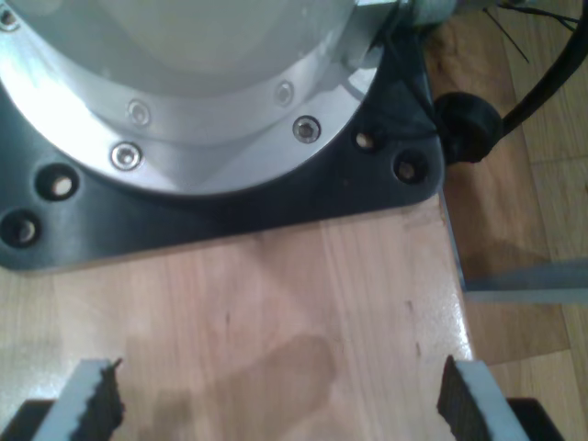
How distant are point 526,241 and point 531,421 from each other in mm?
937

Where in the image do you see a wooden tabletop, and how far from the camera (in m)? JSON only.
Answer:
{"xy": [276, 303], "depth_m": 0.181}

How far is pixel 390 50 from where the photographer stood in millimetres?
152

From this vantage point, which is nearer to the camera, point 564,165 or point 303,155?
point 303,155

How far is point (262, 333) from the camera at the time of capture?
0.588 ft

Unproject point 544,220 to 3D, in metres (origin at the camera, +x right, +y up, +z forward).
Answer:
(0.435, 0.008, 0.986)

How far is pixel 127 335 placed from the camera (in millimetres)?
174

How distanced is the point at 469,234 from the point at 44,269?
0.88m

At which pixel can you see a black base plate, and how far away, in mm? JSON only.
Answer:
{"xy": [184, 220], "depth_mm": 162}

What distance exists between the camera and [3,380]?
168 millimetres

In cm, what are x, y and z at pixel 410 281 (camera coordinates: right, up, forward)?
(3.8, -1.9, 18.7)

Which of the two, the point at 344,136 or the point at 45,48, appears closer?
the point at 45,48

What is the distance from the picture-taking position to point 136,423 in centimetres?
17.1

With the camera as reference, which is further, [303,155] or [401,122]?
[401,122]

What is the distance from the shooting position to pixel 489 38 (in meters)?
1.04

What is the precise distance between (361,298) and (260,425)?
51 millimetres

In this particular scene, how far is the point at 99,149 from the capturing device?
0.16m

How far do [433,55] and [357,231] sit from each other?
916 mm

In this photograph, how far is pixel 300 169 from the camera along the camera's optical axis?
0.17 meters
